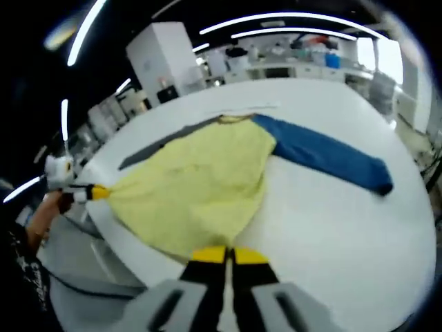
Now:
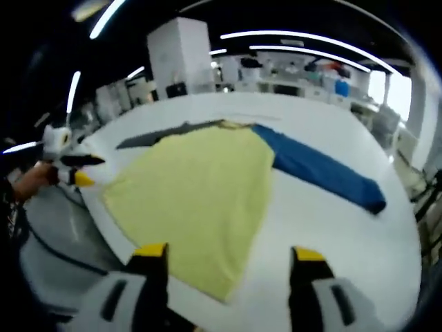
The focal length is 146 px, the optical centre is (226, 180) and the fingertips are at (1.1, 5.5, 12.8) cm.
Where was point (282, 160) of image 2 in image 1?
[284, 149]
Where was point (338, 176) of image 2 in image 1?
[341, 159]
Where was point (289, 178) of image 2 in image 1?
[292, 167]
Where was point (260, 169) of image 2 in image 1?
[263, 160]
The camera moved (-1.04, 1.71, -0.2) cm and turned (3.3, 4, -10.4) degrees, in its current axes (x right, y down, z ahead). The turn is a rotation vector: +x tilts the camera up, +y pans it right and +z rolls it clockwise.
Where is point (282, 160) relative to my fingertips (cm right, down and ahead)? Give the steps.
In image 1: (284, 149)
Lens distortion: small
With the camera's turn undone = (284, 149) rotated by (-3.3, -4, 10.4) degrees = (276, 168)
Shift in y = 168 - 160 = 8 px, too small to triangulate
Estimated depth ~ 27.9 cm
Right of the camera ~ 11.3 cm
Down from the camera ~ -3.9 cm
From the fingertips = (right, down, depth) - fingertips = (11.3, -3.9, 27.9) - (1.1, 5.5, 12.8) = (10.2, -9.4, 15.1) cm
Between the fingers? no
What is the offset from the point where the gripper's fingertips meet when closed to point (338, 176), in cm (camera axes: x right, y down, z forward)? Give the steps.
In image 1: (341, 159)
Lens distortion: too large to triangulate
Estimated depth ~ 23.2 cm
Right of the camera ~ 22.6 cm
Down from the camera ~ -0.7 cm
From the fingertips = (right, down, depth) - fingertips = (22.6, -0.7, 23.2) - (1.1, 5.5, 12.8) = (21.5, -6.2, 10.4) cm
Between the fingers? no
